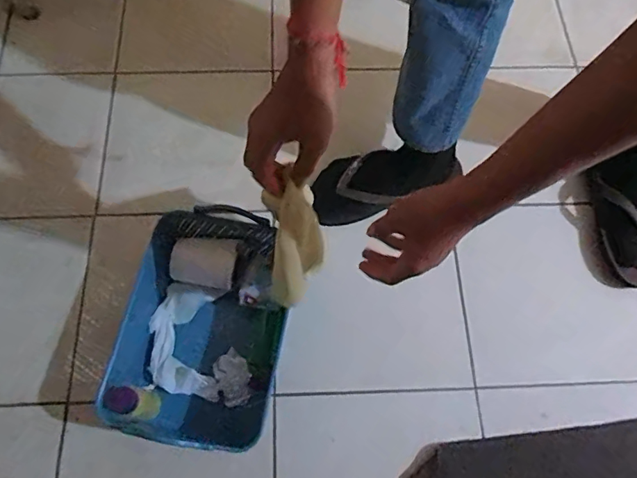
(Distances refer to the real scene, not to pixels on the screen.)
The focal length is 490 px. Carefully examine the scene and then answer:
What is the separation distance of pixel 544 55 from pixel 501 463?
0.76 meters

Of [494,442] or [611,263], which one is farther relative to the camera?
[611,263]

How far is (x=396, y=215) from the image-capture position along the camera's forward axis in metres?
0.47

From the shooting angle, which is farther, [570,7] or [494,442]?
[570,7]

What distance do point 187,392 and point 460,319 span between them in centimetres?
42.8

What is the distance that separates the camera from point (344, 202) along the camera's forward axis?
0.81m

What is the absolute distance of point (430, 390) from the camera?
74.2cm

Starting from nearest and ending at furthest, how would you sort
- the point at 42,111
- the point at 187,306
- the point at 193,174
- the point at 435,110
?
the point at 435,110 → the point at 187,306 → the point at 193,174 → the point at 42,111

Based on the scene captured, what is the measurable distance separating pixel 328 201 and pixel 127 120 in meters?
0.40

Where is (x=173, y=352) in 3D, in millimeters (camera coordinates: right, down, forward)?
(-211, 165, 721)

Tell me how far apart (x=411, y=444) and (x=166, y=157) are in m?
0.61

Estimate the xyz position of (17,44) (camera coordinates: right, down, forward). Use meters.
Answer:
(-0.593, -0.383, 0.976)

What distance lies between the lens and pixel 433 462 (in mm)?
693

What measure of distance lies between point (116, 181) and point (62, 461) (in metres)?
0.44

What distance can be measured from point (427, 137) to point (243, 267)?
335 millimetres

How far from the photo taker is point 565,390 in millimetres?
752

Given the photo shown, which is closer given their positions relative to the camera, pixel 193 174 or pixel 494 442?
pixel 494 442

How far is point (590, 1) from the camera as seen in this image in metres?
1.20

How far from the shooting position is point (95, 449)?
691 mm

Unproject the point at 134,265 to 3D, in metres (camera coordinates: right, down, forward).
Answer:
(-0.301, 0.044, 0.808)

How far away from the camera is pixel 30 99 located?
100.5 centimetres

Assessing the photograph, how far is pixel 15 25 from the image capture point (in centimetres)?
97.6

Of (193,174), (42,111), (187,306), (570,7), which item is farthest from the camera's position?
(570,7)
